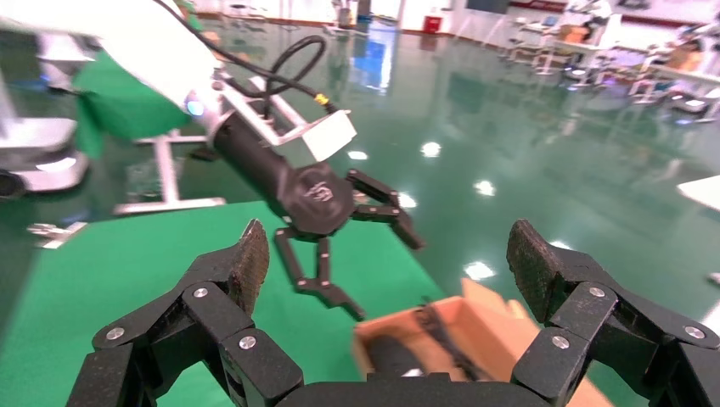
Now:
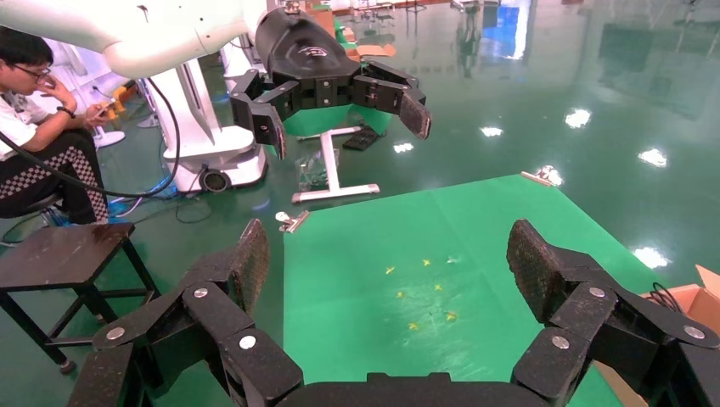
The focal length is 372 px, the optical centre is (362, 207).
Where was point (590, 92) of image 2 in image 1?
[440, 127]
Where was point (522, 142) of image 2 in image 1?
[377, 166]
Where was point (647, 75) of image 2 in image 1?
[480, 118]
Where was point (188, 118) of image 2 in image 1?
out of view
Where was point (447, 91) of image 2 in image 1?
[313, 111]
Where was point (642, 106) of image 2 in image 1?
[475, 143]
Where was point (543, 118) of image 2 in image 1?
[397, 145]
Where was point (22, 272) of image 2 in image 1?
out of view
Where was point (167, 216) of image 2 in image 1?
out of view
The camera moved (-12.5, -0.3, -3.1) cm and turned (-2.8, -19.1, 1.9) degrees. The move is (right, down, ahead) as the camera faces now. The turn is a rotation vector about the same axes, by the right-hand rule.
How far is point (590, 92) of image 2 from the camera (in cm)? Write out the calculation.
Same point in image 1: (440, 127)
Lens distortion: small
With the camera's turn undone = (440, 127) rotated by (2.8, 19.1, -1.9) degrees = (583, 90)
Parallax in x = 583 - 590 = -7 px, too small to triangulate
Depth by eye ≈ 298.1 cm
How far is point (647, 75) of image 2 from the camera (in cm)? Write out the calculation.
Same point in image 1: (480, 118)
Lens distortion: small
With the camera's turn undone = (480, 118) rotated by (2.8, 19.1, -1.9) degrees = (638, 72)
Parallax in x = 638 - 647 = -9 px, too small to triangulate
Depth by eye ≈ 315.2 cm
